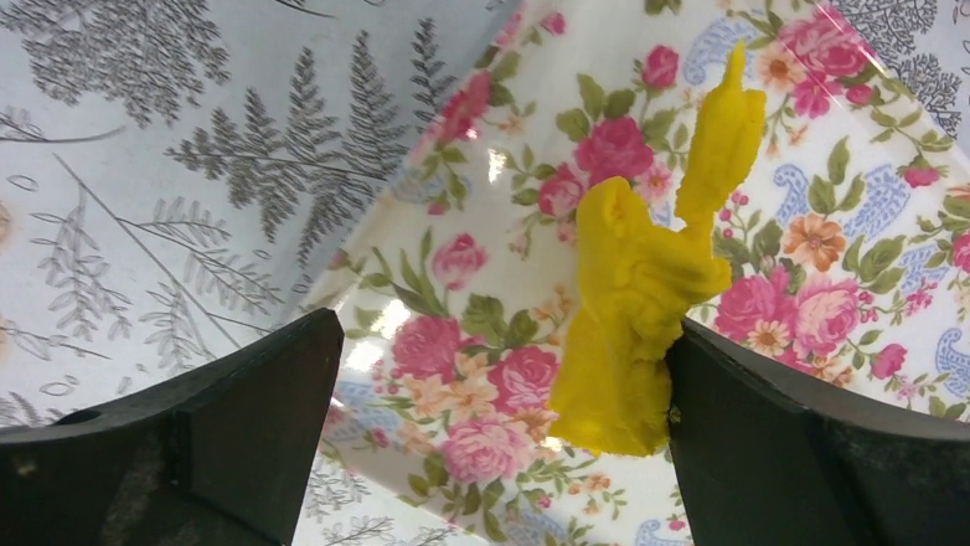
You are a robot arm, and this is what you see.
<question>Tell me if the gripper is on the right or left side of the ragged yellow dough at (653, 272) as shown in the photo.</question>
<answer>left</answer>
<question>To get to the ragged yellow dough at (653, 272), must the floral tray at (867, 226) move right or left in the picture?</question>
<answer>left</answer>
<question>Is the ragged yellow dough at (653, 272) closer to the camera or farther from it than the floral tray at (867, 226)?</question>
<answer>closer</answer>
